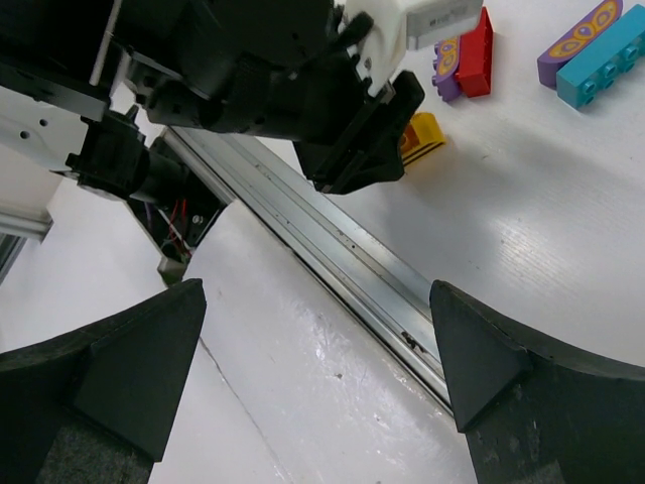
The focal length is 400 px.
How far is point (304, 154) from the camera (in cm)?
27.7
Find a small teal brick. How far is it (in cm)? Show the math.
Location: (610, 55)
Endpoints: (592, 41), (619, 72)
Apparent size = sqrt((619 - 592)**2 + (72 - 41)**2) = 41 px
Real size ~ 2.9 cm
Depth = focal length * real size / apparent size = 400 * 2.9 / 41 = 28.3 cm
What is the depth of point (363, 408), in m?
0.327
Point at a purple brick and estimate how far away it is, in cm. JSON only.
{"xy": [446, 65], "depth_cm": 32.9}
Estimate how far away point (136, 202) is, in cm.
57.7
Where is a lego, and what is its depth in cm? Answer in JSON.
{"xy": [567, 40], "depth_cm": 28.2}
